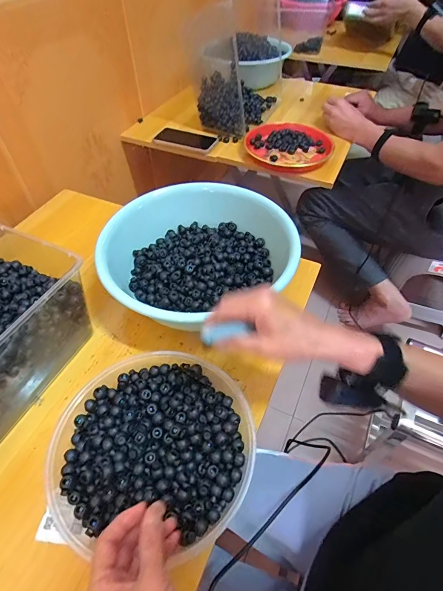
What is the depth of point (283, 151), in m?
0.837
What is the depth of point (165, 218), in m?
0.505
